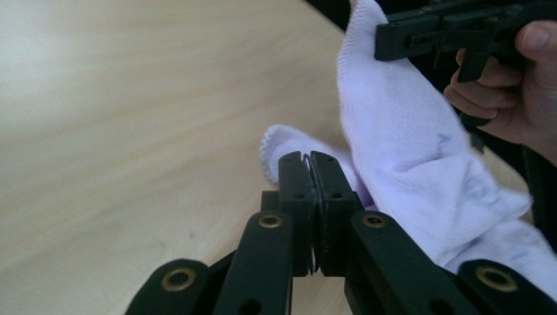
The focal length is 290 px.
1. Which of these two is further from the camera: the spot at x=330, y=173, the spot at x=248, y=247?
spot at x=330, y=173
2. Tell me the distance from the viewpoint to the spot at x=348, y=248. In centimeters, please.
7.3
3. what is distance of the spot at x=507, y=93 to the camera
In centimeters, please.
21.0
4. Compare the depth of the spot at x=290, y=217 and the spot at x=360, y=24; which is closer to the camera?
spot at x=290, y=217
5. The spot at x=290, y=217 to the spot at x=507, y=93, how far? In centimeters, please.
22.2
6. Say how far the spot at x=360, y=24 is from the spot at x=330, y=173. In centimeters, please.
12.1
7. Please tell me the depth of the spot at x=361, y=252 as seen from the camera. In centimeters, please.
6.2
